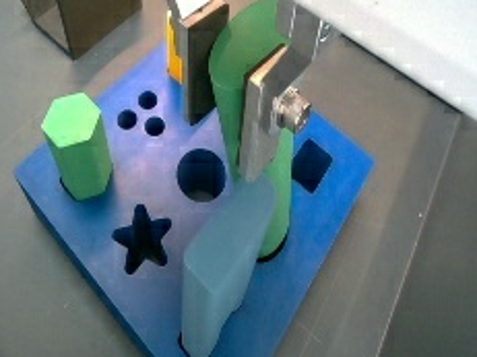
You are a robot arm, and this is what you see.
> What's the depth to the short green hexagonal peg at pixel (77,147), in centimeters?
Estimated at 22.4 centimeters.
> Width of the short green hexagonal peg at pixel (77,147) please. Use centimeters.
About 3.8 centimeters.
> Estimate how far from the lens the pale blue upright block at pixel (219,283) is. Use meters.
Maybe 0.150 meters.
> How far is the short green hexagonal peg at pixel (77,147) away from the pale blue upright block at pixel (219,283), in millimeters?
134 millimeters
